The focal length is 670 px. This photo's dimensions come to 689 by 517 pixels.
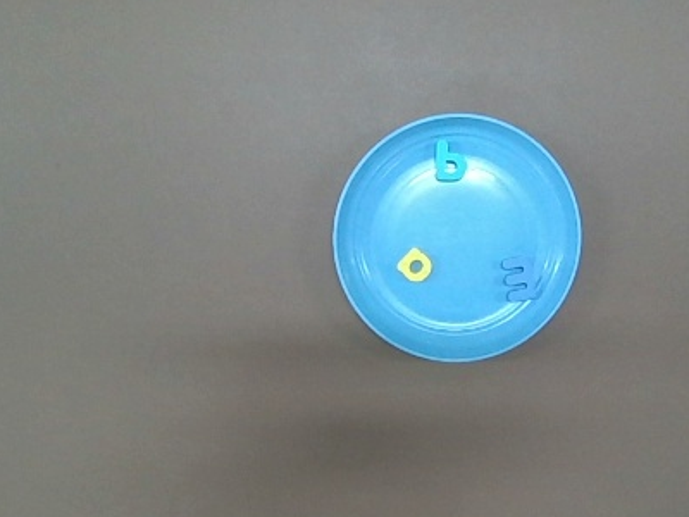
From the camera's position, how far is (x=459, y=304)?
1.795 feet

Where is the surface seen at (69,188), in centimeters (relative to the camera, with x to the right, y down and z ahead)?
(-22.4, -5.6, 57.6)

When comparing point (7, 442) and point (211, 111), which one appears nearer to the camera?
point (211, 111)

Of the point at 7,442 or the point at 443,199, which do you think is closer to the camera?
the point at 443,199

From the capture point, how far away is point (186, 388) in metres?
0.584

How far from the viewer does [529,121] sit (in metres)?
0.535

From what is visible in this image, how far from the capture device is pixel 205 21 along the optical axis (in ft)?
1.810

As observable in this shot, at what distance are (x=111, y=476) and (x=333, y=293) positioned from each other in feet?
0.850

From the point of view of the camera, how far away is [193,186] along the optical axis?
566 mm

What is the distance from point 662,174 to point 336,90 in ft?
0.896

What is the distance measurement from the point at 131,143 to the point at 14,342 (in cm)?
20.0

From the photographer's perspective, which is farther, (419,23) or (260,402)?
(260,402)

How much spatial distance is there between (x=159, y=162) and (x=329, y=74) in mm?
156

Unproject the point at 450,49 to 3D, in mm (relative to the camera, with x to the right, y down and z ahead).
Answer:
(85, -165, 536)

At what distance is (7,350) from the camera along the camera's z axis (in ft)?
1.952

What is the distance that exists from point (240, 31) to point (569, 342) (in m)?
0.368

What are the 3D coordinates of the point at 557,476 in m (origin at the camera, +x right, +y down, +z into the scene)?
(0.188, 0.192, 0.562)

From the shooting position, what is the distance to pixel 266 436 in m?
0.582

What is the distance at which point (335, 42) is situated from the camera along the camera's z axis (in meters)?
0.544

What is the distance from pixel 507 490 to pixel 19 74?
1.748ft

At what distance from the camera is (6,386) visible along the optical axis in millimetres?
599
